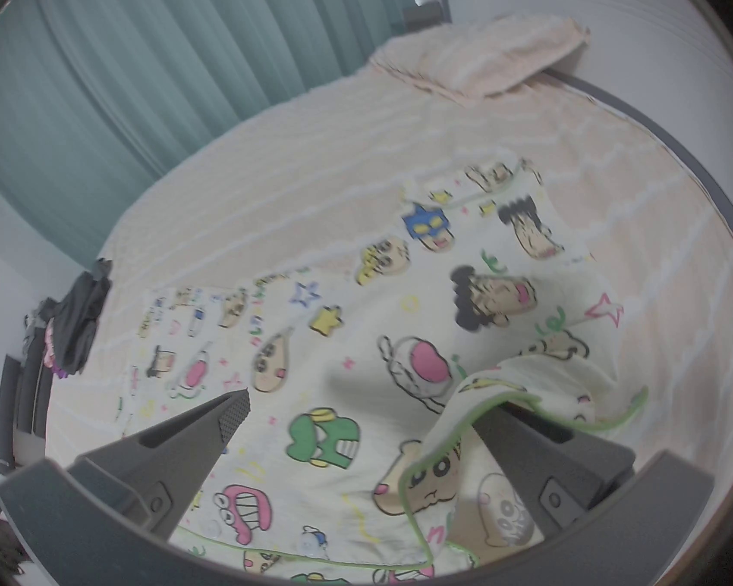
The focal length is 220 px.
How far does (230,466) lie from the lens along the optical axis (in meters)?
0.124

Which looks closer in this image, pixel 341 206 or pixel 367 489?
pixel 367 489

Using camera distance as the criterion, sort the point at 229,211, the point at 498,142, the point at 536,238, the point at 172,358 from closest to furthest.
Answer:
the point at 536,238
the point at 172,358
the point at 498,142
the point at 229,211

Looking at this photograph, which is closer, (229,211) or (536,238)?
(536,238)

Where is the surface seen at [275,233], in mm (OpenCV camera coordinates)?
(-109, -72, 250)

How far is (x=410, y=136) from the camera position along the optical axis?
0.284m

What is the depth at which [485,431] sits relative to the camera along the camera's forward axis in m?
0.076

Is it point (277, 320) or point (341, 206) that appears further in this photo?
point (341, 206)

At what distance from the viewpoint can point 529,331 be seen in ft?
0.404

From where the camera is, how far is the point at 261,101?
85.6 centimetres

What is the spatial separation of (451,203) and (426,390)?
0.162 metres

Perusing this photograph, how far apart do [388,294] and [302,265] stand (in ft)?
0.316

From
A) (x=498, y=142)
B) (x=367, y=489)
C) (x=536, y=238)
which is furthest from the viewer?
(x=498, y=142)

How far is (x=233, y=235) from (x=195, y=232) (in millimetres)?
130

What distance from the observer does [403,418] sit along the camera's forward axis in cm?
12.3

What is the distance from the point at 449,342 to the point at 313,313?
0.097 meters

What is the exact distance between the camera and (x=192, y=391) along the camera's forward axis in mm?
165

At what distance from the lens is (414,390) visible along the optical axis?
13.1 cm

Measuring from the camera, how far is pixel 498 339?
129mm

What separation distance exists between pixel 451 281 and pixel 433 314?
0.090 ft

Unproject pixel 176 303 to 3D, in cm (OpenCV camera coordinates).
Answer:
(-24.9, 1.7, 23.2)

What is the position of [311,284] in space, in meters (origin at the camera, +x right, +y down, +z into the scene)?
(-0.046, -0.007, 0.185)

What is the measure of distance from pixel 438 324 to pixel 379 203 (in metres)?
0.145
